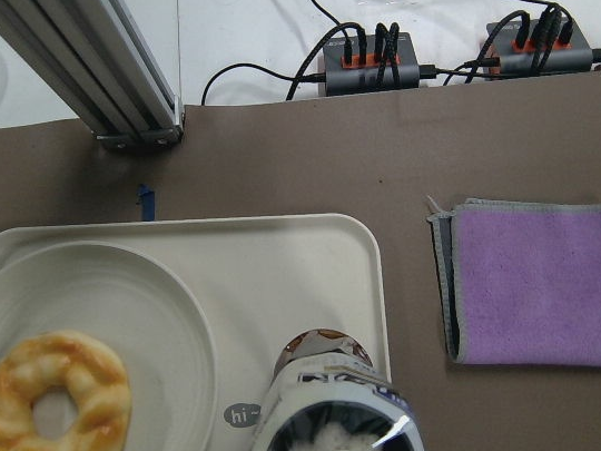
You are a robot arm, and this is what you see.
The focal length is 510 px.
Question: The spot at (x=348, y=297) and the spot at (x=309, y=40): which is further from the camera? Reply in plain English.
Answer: Measured from the camera, the farther of the spot at (x=348, y=297) and the spot at (x=309, y=40) is the spot at (x=309, y=40).

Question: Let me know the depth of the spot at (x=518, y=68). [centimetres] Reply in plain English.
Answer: The distance from the camera to the spot at (x=518, y=68) comes out to 50.7 centimeters.

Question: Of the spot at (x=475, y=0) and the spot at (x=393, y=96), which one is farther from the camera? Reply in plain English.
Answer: Of the spot at (x=393, y=96) and the spot at (x=475, y=0), the more distant from the viewpoint is the spot at (x=475, y=0).

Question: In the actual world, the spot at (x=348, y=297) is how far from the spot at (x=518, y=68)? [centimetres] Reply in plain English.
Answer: The estimated distance from the spot at (x=518, y=68) to the spot at (x=348, y=297) is 30.2 centimeters.

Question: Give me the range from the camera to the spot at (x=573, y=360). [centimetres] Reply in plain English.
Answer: In this image, the depth of the spot at (x=573, y=360) is roughly 35.8 centimeters.

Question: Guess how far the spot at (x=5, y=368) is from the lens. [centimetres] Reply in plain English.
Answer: The spot at (x=5, y=368) lies at roughly 34.9 centimeters from the camera.

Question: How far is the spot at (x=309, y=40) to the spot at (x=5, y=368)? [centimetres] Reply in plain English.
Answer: The direct distance between the spot at (x=309, y=40) and the spot at (x=5, y=368) works out to 42.2 centimeters.

